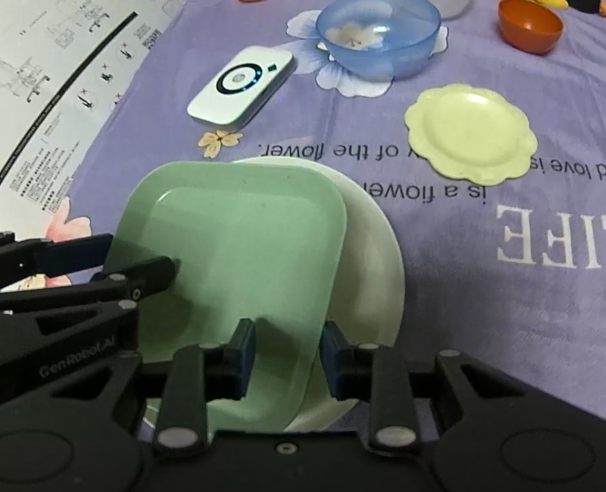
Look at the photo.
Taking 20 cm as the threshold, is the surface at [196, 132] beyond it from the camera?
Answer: yes
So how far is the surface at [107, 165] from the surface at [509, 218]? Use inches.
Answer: 13.7 in
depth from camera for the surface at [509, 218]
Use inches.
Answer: 8.2 in
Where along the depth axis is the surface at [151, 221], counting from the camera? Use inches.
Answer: 8.4 in
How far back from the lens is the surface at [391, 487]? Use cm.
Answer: 4.6 cm
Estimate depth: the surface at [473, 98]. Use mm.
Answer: 250 mm
